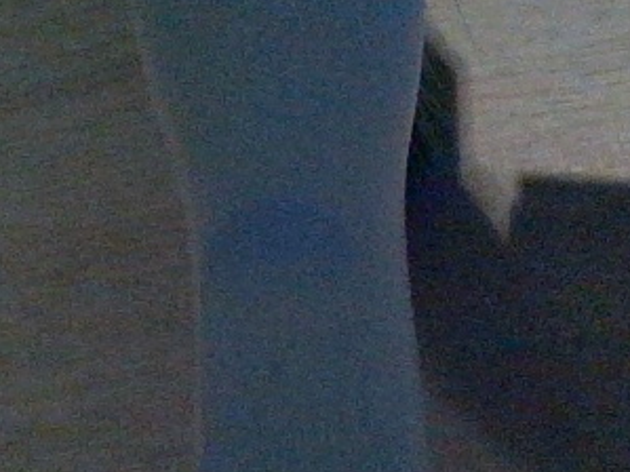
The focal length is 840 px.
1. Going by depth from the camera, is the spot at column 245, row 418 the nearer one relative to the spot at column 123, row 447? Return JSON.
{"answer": true}
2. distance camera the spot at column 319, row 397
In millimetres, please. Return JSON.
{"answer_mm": 83}
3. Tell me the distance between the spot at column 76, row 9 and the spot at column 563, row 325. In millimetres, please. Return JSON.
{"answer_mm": 103}
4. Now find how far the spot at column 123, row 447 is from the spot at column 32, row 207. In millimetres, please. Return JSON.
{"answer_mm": 47}
